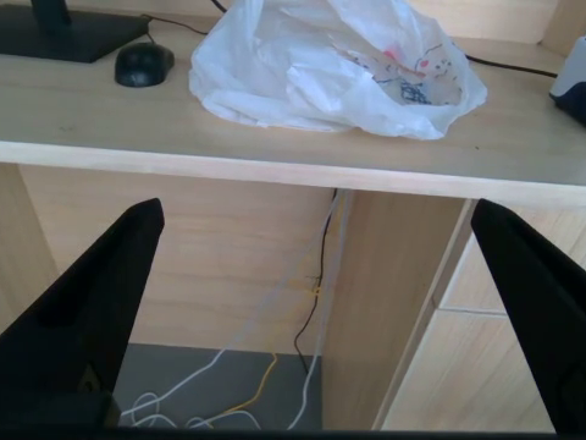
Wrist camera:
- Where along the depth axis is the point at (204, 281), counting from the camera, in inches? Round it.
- About 40 in.
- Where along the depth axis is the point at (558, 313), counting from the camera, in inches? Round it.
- About 3 in.
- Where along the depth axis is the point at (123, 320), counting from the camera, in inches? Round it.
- About 4 in.
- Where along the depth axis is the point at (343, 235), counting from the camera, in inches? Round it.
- About 35 in.
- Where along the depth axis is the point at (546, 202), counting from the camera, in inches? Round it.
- About 12 in.
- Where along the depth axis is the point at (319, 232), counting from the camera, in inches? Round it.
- About 35 in.
